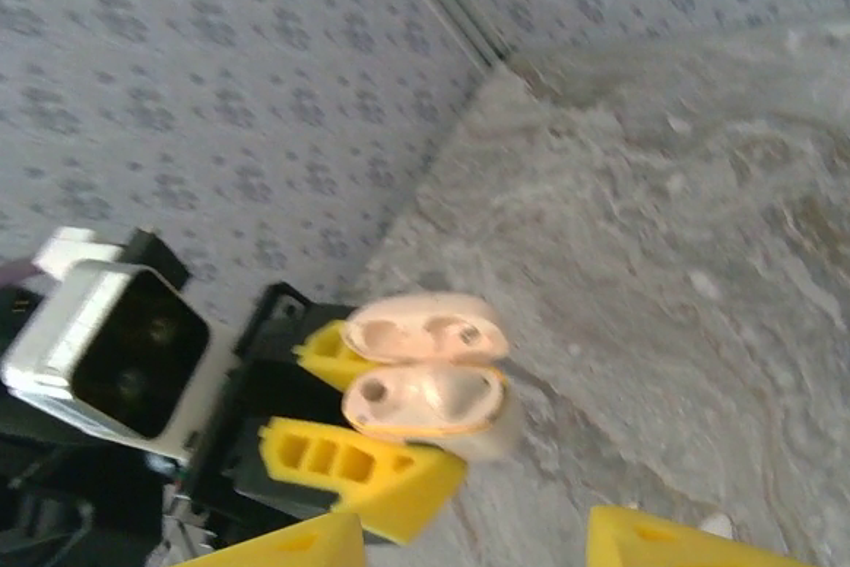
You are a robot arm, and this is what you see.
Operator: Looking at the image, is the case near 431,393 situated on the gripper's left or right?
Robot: left
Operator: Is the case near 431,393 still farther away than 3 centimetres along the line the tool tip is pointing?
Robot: yes
